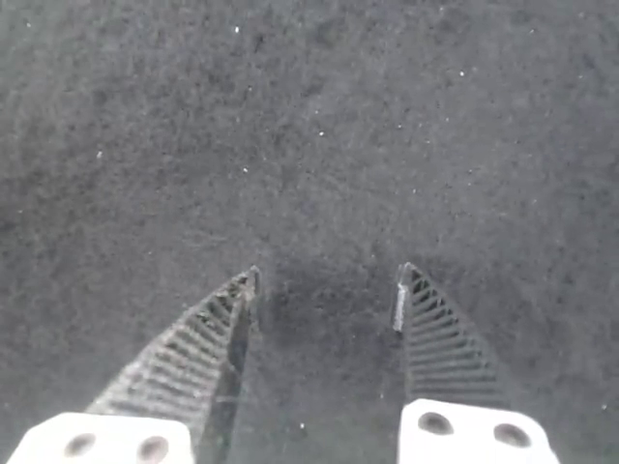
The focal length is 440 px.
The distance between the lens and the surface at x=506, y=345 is 127mm.
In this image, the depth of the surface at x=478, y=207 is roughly 126mm.
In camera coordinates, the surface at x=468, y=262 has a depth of 127mm.
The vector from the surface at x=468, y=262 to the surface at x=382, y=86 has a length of 56mm.
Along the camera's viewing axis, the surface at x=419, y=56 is 125mm out.
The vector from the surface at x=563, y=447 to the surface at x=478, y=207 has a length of 74mm.
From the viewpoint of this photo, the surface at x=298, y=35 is 126mm away.
